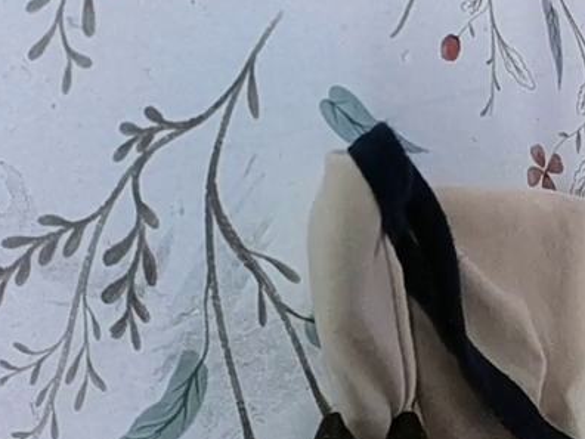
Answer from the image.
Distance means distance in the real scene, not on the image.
Please give distance of the point at (x=393, y=61) from the point at (x=402, y=379). About 7.2 cm.
please estimate depth for the point at (x=423, y=232) About 10.3 cm.
Quick one: the point at (x=516, y=175) nearer the lens than the point at (x=21, y=308)? (Y/N) N.
